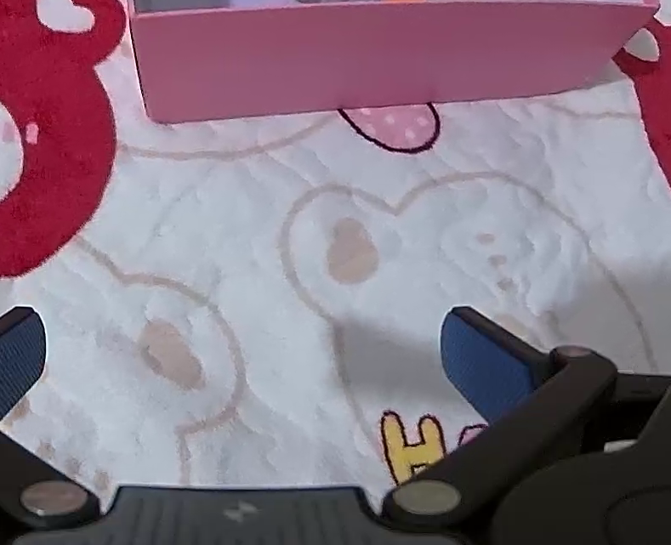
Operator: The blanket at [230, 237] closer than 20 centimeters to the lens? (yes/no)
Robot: no
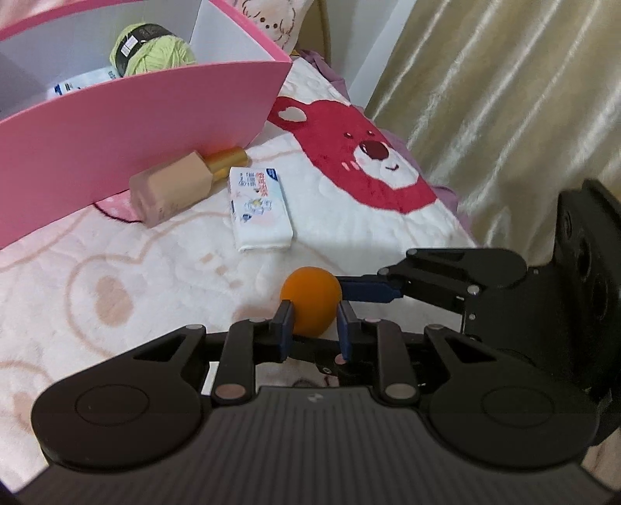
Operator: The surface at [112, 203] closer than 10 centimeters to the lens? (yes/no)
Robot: no
